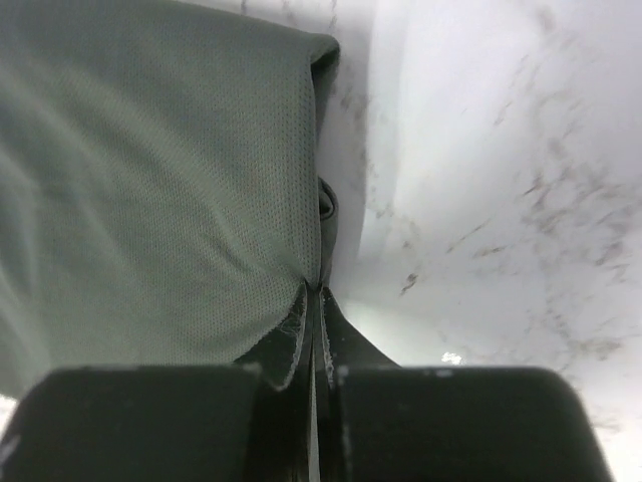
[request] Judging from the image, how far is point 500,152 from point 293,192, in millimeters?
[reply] Somewhere around 68 millimeters.
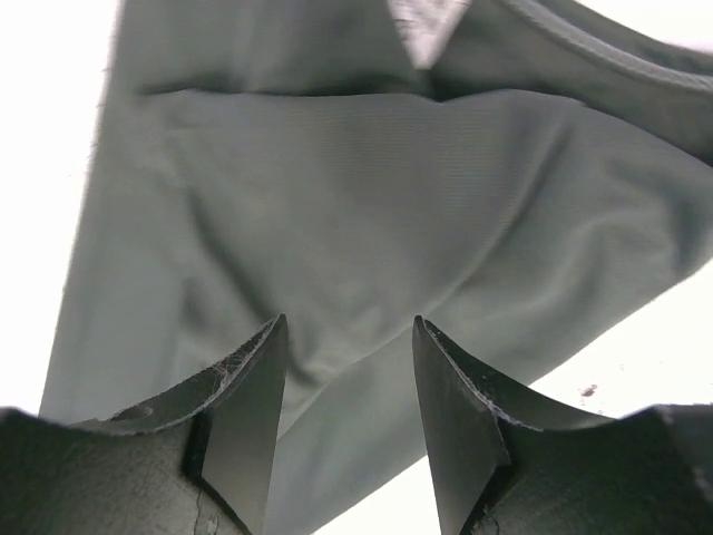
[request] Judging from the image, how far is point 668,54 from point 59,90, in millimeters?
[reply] Somewhere around 239 millimeters.
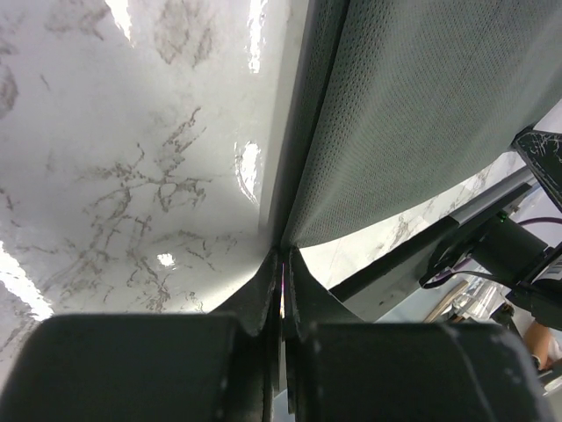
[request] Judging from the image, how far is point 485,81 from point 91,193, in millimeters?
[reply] Somewhere around 179 millimeters.
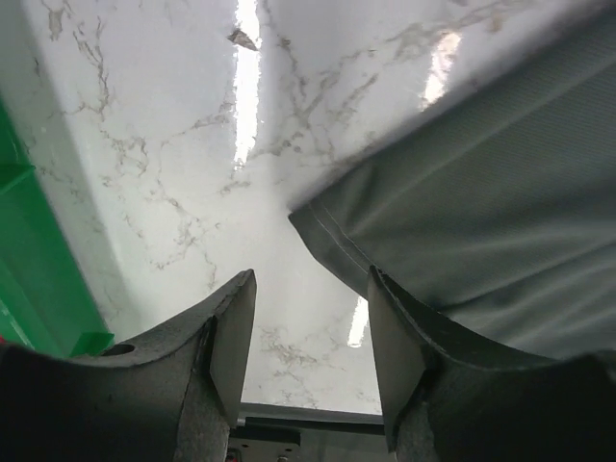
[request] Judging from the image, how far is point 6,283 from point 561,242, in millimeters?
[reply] Somewhere around 259 millimeters.
